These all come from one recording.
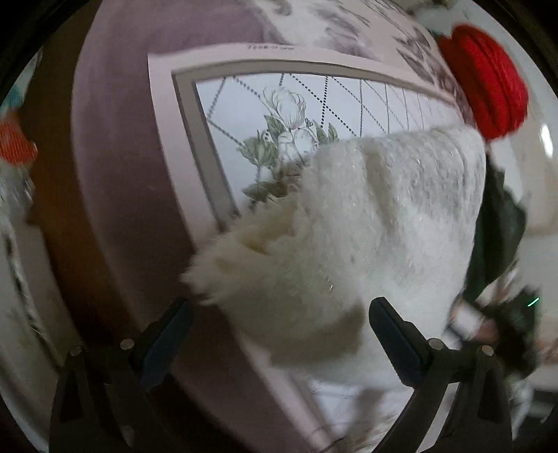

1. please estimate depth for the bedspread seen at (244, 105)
Looks like 16.4 cm.
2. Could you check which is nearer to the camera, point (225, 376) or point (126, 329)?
Point (126, 329), I think.
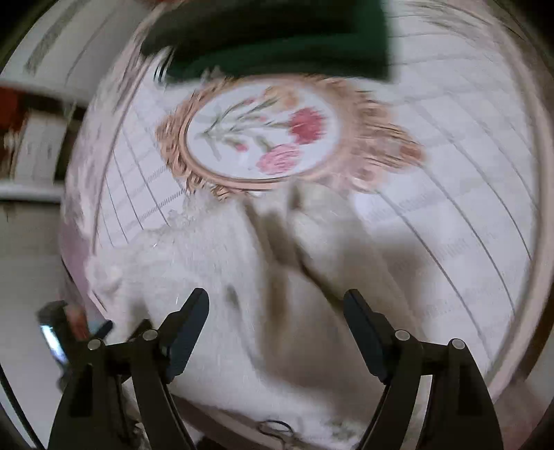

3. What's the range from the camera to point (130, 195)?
That's 33.9 cm.
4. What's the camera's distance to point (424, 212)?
Roughly 16.1 cm.
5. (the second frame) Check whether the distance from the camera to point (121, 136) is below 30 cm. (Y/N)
N
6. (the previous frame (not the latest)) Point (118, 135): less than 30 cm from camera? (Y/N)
Y
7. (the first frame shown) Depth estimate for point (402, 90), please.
26.1 cm.
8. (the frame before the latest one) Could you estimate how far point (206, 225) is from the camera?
About 15.6 cm.
